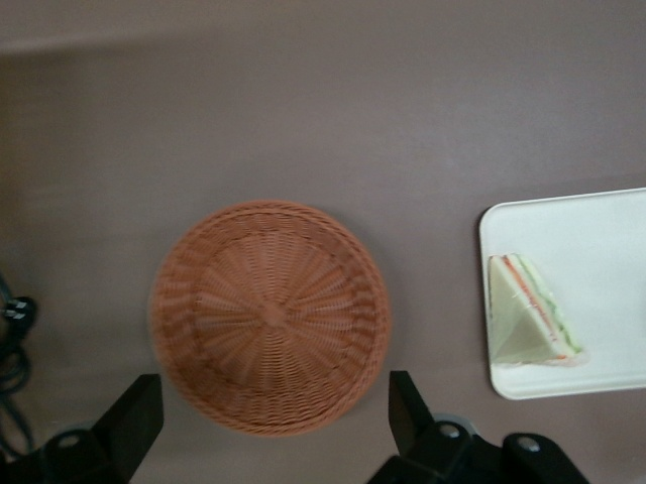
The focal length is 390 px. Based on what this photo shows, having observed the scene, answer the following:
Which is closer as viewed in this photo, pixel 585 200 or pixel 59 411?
pixel 585 200

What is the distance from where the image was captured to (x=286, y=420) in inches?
19.44

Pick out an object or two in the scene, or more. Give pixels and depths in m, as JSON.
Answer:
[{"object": "sandwich", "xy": [525, 324], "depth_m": 0.483}, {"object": "cream tray", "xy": [595, 223], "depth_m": 0.513}, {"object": "round reddish-brown basket", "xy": [266, 314], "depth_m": 0.522}]

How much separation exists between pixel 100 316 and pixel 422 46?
0.57 meters

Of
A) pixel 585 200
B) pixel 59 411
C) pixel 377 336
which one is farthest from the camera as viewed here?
pixel 59 411

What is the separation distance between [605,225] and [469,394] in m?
0.29

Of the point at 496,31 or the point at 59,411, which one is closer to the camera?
the point at 496,31

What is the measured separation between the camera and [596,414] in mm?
532

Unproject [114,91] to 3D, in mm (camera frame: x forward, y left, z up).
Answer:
(520, 282, 209)

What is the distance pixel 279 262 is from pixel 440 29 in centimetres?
36.9

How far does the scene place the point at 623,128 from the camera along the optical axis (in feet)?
1.66

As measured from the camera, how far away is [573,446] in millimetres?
535

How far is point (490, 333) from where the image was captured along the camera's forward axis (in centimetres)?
52.6

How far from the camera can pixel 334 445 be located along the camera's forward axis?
1.781ft

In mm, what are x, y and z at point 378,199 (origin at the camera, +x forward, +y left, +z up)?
(520, -69, 64)

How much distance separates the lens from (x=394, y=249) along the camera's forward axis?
52.3 centimetres

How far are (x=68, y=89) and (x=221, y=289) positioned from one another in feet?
1.11

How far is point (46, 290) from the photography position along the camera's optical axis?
540 mm
